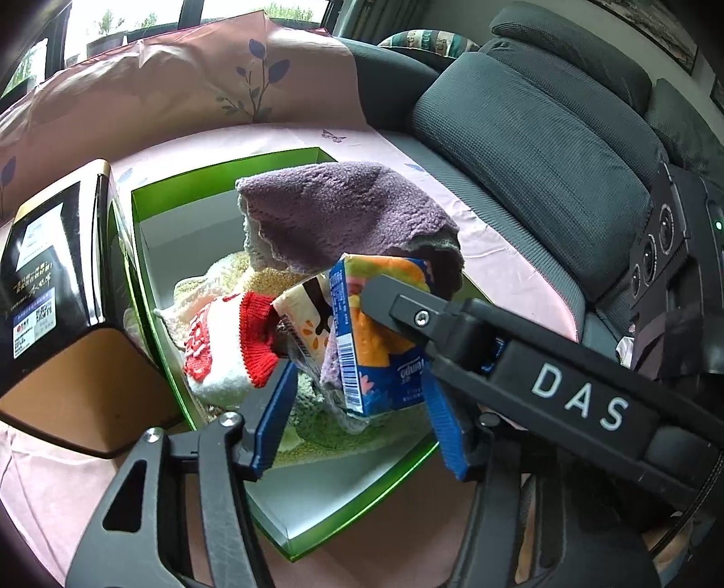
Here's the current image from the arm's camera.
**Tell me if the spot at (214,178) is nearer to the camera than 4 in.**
no

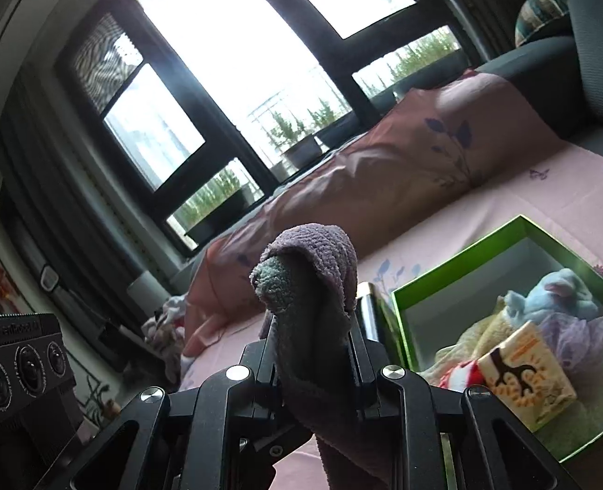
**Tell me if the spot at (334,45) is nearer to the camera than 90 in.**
yes

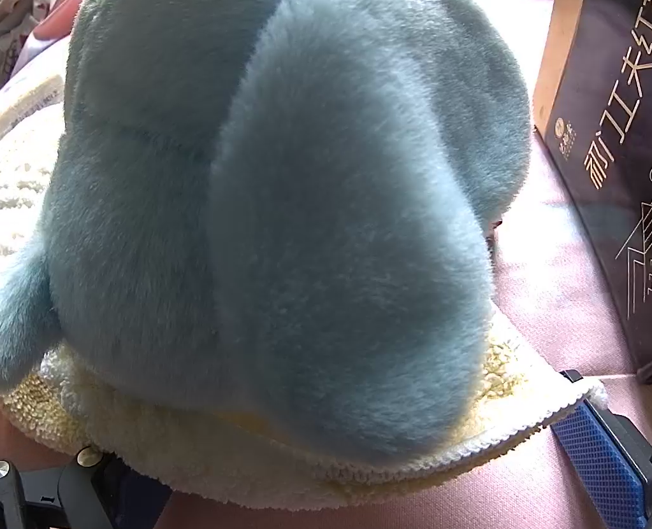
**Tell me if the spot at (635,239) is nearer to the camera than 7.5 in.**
yes

